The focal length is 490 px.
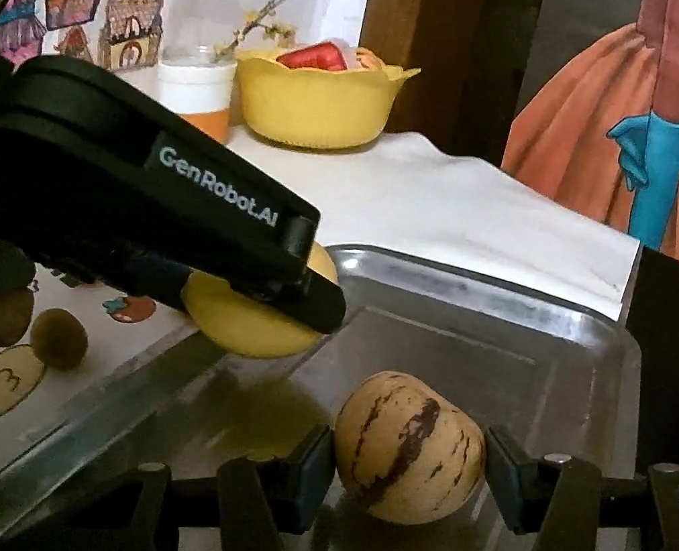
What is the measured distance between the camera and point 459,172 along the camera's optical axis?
55.3 centimetres

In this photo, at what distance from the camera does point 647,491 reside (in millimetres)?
72

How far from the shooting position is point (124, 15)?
0.416m

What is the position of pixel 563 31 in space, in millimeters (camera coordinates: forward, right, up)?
(670, 336, 394)

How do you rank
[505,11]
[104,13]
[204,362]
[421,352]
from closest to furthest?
[204,362] < [421,352] < [104,13] < [505,11]

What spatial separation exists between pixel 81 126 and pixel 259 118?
1.535ft

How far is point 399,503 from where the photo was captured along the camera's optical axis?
0.114 metres

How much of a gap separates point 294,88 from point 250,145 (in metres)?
0.093

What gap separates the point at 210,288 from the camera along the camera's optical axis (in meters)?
0.187

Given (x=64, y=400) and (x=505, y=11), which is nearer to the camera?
(x=64, y=400)

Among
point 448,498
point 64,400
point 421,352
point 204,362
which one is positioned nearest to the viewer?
point 448,498

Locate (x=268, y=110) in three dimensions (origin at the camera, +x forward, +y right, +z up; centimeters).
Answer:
(50.9, -7.8, 17.4)

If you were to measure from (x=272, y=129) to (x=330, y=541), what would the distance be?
0.454 m

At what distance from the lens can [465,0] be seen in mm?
670

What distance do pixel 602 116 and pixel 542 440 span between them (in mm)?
675

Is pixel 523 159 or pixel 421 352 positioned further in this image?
pixel 523 159

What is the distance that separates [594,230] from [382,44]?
373 millimetres

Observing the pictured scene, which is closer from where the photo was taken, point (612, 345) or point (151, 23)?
point (612, 345)

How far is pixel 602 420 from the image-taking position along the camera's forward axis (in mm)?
191

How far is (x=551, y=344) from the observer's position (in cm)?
25.8

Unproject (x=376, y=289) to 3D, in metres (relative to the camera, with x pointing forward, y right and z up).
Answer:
(0.300, 0.022, -0.009)

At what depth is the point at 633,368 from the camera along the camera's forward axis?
0.711 ft

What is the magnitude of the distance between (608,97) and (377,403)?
75.0 cm
